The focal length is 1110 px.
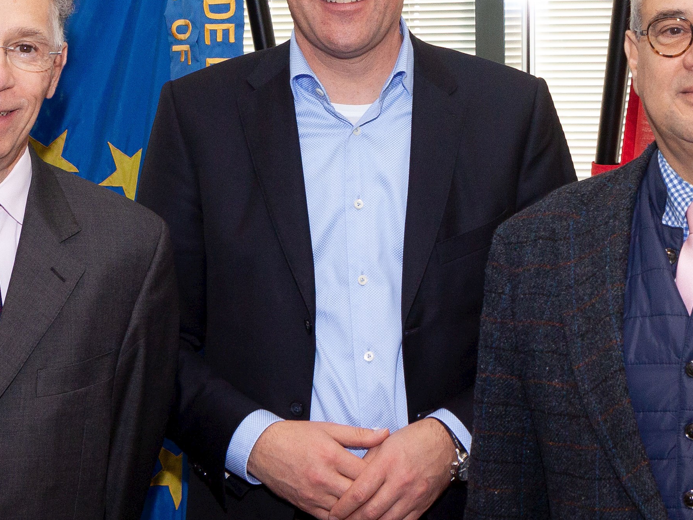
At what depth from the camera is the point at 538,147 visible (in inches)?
73.1

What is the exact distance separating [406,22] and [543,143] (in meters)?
1.15

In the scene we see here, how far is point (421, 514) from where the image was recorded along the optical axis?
1.70m

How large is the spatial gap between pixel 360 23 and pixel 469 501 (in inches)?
29.2

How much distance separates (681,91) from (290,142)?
65 cm

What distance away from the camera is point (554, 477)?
1.44m

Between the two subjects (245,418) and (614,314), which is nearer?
(614,314)

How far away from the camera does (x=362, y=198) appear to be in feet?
5.87

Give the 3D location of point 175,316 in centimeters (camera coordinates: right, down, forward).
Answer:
(-27, 9, 175)

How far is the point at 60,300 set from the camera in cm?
158

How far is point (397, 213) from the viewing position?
1.79 meters

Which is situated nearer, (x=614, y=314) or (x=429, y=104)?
(x=614, y=314)

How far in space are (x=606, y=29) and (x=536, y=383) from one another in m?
1.84

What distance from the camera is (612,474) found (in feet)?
4.52

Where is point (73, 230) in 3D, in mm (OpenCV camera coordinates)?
(-397, -44, 1628)

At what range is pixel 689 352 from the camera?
1373 millimetres

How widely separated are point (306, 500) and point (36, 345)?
0.45 metres

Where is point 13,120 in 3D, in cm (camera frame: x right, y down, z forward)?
(-48, -20, 160)

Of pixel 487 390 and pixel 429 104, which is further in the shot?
pixel 429 104

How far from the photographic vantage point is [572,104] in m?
3.06

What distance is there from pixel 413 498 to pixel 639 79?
68cm
